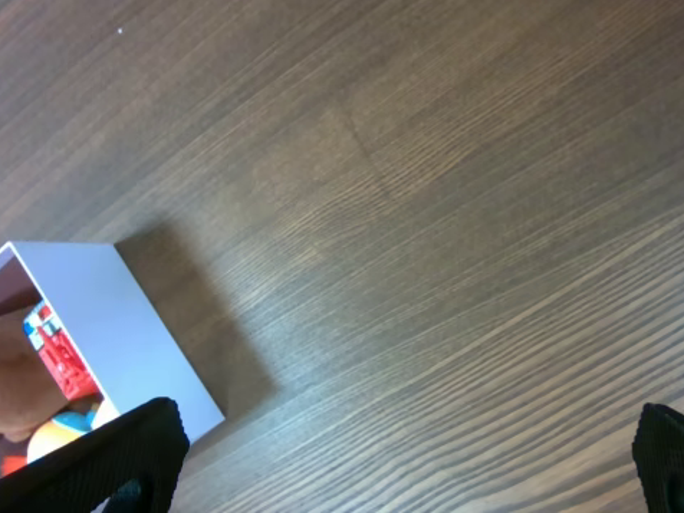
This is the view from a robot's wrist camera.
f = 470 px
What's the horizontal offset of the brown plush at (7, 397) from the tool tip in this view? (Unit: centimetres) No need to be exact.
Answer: The lateral move that lines the hand up with the brown plush at (7, 397) is 31 centimetres left.
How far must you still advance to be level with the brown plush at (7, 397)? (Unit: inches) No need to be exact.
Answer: In the pointing direction, the distance still to close between the jaws and the brown plush at (7, 397) is 8 inches.
